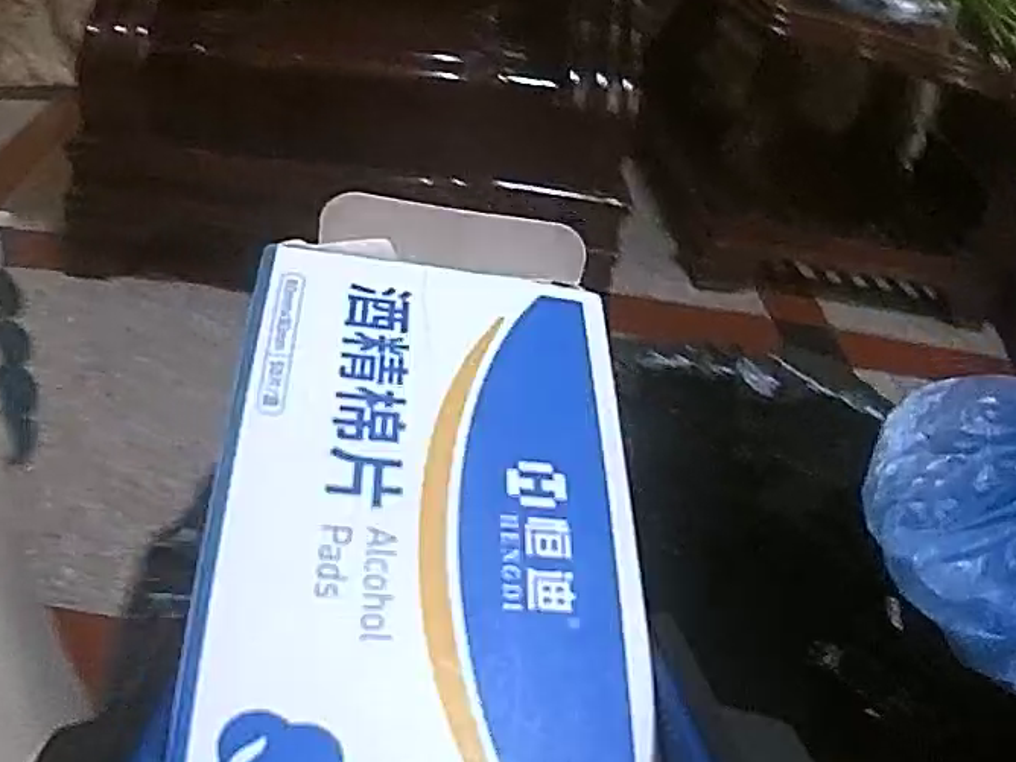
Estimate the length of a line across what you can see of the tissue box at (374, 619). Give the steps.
True size: about 5.4 cm
Opposite edges: (194, 598), (647, 653)
Size in pixels = sqrt((647 - 194)^2 + (653 - 598)^2) = 456 px
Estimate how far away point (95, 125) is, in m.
1.21
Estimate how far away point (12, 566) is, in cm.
29.1
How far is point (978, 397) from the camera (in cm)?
14.1
